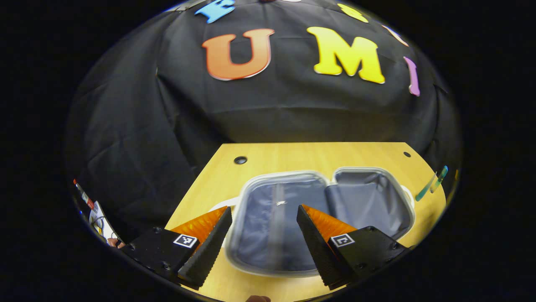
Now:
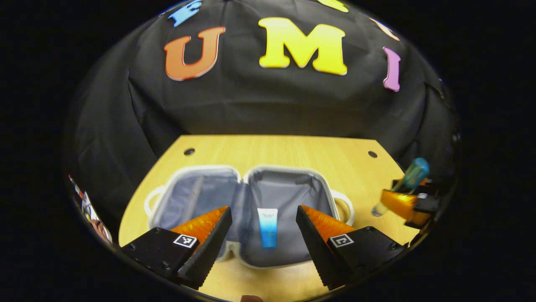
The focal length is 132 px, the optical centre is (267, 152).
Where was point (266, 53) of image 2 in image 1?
[320, 60]
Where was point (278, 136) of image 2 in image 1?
[330, 142]
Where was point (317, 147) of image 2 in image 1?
[366, 151]
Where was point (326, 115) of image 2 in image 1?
[370, 121]
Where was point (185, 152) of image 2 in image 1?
[235, 161]
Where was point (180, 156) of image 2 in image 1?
[230, 164]
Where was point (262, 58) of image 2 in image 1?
[317, 64]
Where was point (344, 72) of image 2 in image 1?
[383, 81]
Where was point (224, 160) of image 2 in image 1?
[288, 167]
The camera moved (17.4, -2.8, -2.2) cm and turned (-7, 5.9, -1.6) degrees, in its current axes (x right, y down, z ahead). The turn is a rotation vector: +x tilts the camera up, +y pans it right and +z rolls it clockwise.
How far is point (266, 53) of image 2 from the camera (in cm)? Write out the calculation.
Same point in image 1: (320, 60)
Lens distortion: too large to triangulate
Depth by eye ~ 34.6 cm
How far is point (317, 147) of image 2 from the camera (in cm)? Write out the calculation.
Same point in image 1: (366, 151)
Lens distortion: too large to triangulate
Depth by eye ~ 52.0 cm
